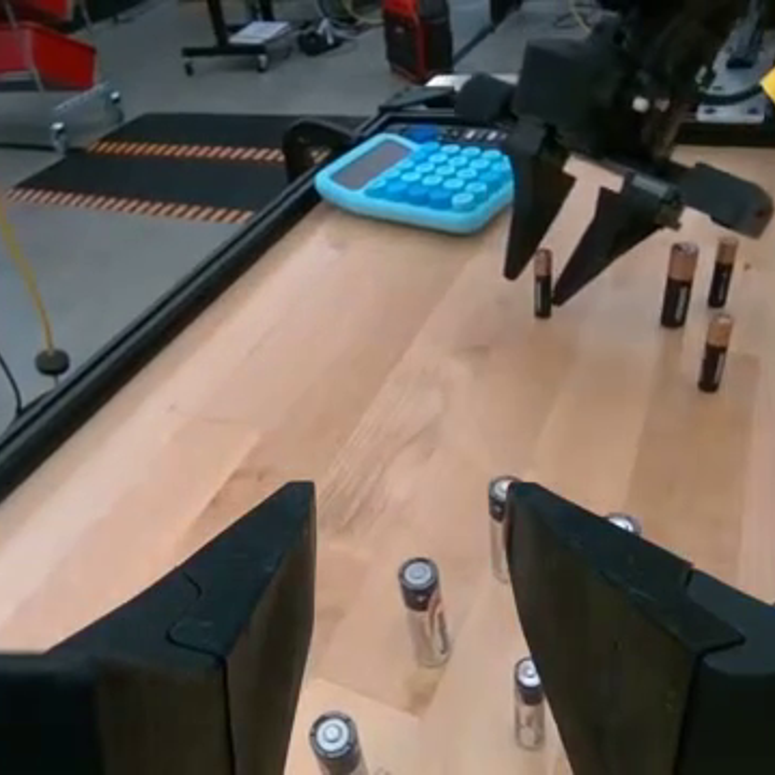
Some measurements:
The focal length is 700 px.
Say how far the tool tip is from the small dark-and-silver cylindrical battery seen at (x=334, y=735). (in inches) No need to be exact. roughly 5 in
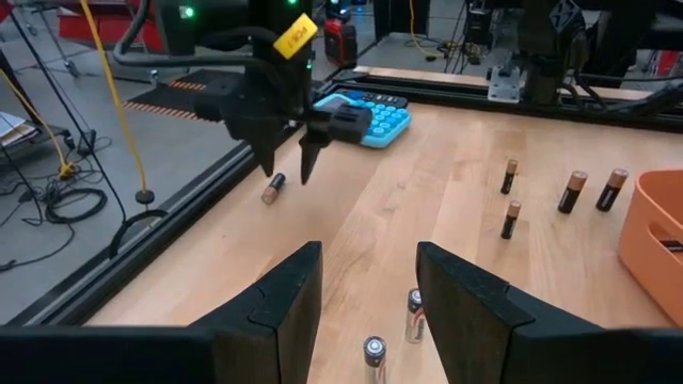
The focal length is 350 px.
Say how far the tool tip is from the blue calculator. (in inches) No need to be exact. roughly 18 in
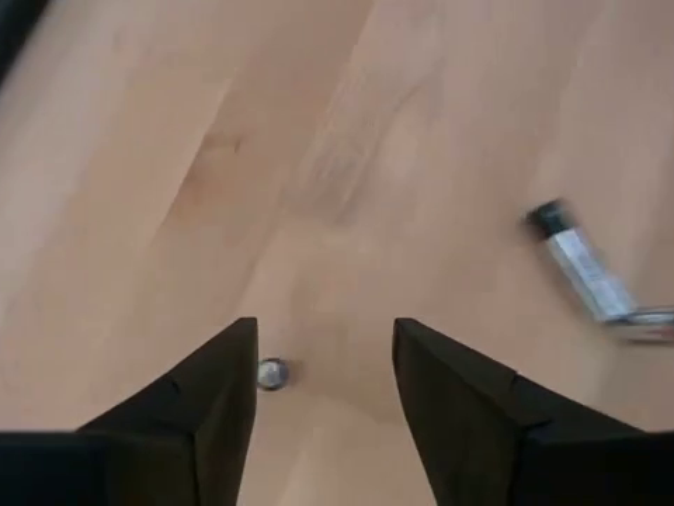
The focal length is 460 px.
Say how far the tool tip is from the silvery cylindrical battery seen at (x=601, y=290). (in inches) No need to be exact. roughly 5 in
